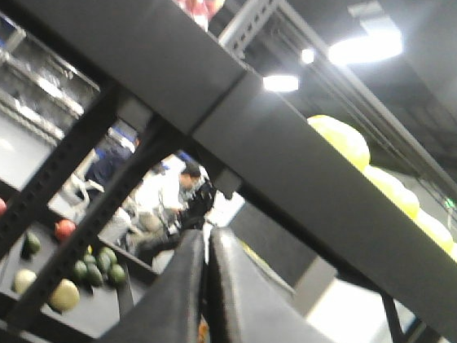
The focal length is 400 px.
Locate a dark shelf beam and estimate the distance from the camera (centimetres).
column 225, row 115, 44 cm
